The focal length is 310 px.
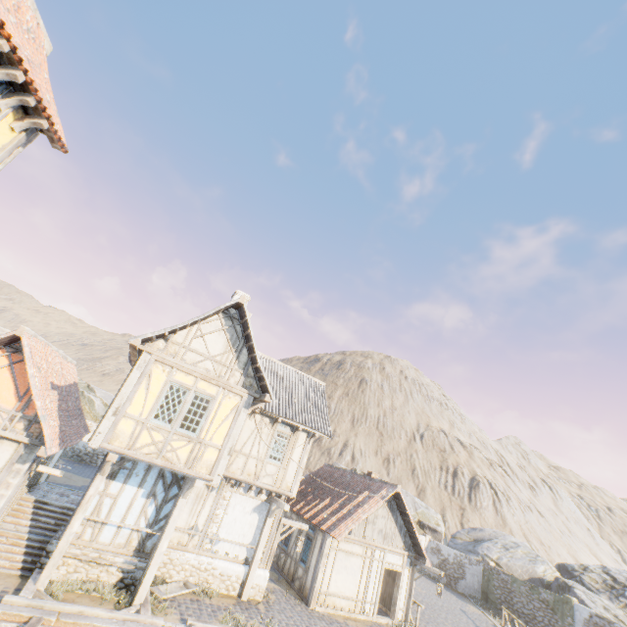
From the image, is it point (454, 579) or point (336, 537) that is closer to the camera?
point (336, 537)

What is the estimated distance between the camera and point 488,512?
171ft

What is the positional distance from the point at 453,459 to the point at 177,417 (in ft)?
228

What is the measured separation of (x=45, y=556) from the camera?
9.61m

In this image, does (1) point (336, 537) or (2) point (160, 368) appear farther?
(1) point (336, 537)

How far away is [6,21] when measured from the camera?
17.1 ft

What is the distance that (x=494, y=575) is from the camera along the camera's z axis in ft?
89.0

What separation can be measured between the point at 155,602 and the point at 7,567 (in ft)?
14.6

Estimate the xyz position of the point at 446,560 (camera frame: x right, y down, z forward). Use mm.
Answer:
(12822, 23894, 30281)

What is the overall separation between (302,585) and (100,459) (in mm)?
21073

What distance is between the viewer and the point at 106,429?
9.43m

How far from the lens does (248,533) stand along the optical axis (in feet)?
45.3

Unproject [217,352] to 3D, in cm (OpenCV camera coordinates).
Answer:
(-354, 142, 1149)

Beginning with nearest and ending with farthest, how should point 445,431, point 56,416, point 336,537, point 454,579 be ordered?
point 56,416 < point 336,537 < point 454,579 < point 445,431

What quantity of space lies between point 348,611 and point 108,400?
30766 millimetres

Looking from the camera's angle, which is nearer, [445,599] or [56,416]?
[56,416]

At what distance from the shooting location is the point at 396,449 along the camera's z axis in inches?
2589

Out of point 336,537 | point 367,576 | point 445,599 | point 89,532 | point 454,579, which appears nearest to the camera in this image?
point 89,532

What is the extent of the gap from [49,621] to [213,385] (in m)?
6.87

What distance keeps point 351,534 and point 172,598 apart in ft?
27.4

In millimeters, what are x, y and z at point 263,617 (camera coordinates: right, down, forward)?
(-1912, 11530, 11883)

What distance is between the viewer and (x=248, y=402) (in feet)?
38.1

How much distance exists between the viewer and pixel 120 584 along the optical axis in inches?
404
